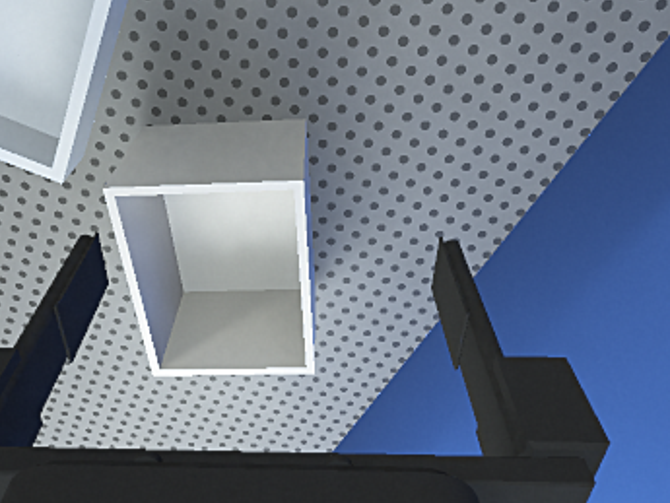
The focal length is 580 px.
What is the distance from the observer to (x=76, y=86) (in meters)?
0.30

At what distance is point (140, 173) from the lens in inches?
11.93

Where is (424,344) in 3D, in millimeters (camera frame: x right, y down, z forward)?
(120, 125, 806)

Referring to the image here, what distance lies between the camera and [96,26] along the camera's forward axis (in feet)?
0.94

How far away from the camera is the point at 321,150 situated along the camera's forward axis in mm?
372

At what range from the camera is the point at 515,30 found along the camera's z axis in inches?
13.09

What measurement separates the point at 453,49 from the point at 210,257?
0.21m

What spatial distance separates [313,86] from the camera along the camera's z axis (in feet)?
1.14

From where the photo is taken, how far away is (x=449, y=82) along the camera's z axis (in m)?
0.35

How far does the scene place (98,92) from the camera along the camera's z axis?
1.096 ft

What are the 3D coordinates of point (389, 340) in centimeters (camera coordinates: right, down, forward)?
(4.2, 7.0, 46.8)
